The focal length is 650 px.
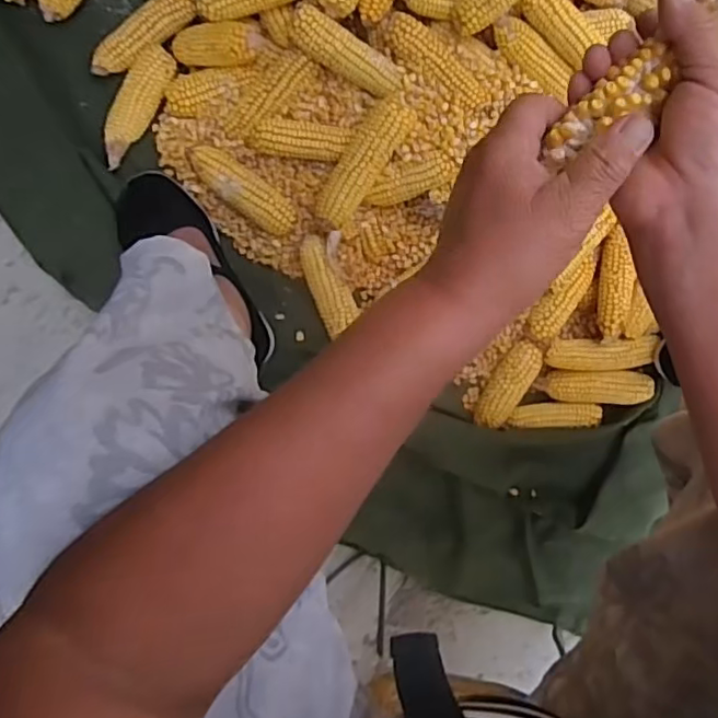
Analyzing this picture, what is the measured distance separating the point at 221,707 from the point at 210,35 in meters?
0.630

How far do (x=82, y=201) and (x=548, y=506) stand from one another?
0.659 m

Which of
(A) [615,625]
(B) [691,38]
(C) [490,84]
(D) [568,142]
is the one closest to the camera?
(B) [691,38]

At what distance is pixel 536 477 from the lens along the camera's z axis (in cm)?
83.0

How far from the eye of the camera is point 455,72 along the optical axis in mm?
676

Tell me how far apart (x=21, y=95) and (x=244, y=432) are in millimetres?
654

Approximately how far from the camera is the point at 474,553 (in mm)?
835

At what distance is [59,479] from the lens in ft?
1.052

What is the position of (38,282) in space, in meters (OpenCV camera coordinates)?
(-0.349, -0.093, 0.809)

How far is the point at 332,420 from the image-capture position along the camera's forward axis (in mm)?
286

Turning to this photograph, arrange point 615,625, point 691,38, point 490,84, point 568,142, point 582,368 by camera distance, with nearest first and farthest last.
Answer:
point 691,38, point 568,142, point 615,625, point 490,84, point 582,368

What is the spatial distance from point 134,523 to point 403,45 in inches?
22.78

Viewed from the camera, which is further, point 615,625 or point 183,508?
point 615,625

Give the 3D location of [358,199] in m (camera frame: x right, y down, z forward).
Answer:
(0.003, -0.177, 0.711)

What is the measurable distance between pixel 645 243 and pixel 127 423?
0.849 feet

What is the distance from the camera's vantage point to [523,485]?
2.732 ft

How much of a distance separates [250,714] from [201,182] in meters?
0.569

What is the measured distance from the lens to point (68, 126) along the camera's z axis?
0.777 m

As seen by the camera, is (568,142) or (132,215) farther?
(132,215)

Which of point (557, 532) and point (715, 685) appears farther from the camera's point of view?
point (557, 532)

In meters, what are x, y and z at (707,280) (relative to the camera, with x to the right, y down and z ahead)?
(0.160, -0.035, 0.273)

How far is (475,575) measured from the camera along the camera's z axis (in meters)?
0.834

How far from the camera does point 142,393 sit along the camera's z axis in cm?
34.5
